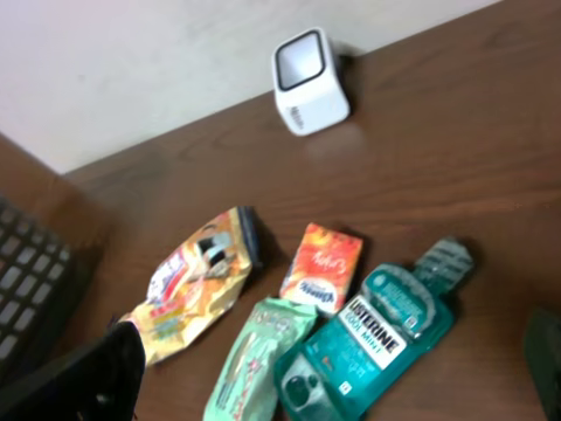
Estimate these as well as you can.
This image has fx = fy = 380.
**how far r the fingers from the packet at 199,278**
approx 31.1 centimeters

**how far r the fingers from the blue Listerine bottle at 336,372**
approx 18.4 centimeters

**how far r the fingers from the orange snack pack at 316,285**
approx 22.2 centimeters

